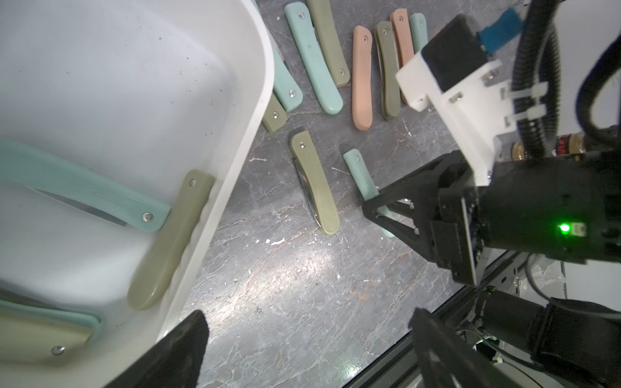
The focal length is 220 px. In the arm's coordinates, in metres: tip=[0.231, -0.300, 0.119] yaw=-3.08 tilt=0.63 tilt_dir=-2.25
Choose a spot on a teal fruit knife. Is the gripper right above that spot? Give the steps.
Teal fruit knife: pixel (84, 188)
Going straight down, the gripper lands at: (252, 254)
Gap right in the image ≈ -0.110 m
Gap up in the image ≈ 0.056 m
Image right, in the arm's axes = (cos(yaw), sin(yaw)) = (cos(-3.08), sin(-3.08)) = (-0.998, -0.062)
Image up, in the arm's axes = (-sin(yaw), cos(yaw)) = (0.062, -0.998)
Move = gap right · image right + gap up · image up = -0.110 · (-0.998, -0.062) + 0.056 · (0.062, -0.998) = (0.113, -0.049) m
New position = tip + move = (0.231, -0.300) + (0.113, -0.049) = (0.344, -0.349) m
Distance to move = √(0.113² + (-0.049)²) = 0.123 m
Lined up (within 0.02 m)? 0.123 ≥ 0.02, so no
